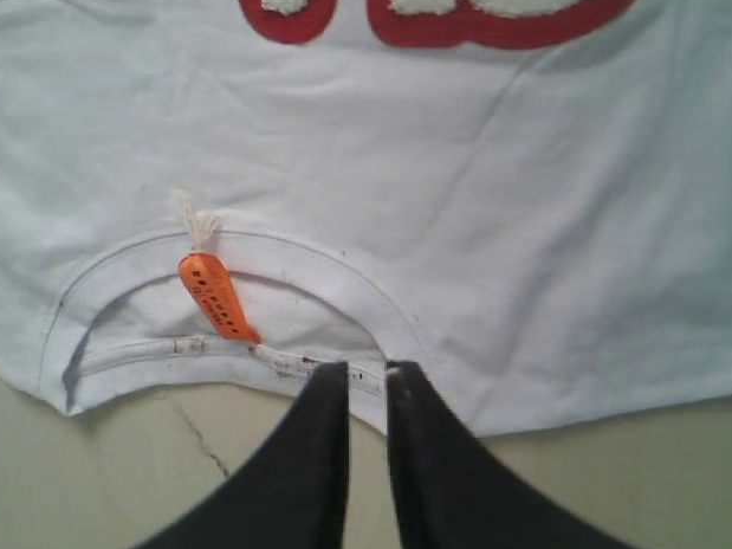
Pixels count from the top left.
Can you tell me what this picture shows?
A white shirt with red and white lettering and an orange tag at its neckline lies on a pale surface, with dark gripper fingers at the bottom edge.
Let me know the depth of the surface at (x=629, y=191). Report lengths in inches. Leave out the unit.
8.0
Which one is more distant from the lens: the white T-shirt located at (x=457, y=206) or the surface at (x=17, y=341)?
surface at (x=17, y=341)
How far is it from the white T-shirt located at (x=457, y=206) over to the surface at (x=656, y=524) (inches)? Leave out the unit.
6.6
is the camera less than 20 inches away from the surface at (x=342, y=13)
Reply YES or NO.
YES
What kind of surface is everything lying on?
A plain pale beige surface
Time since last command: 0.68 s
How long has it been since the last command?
0.68 s
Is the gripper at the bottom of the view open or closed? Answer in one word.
Open
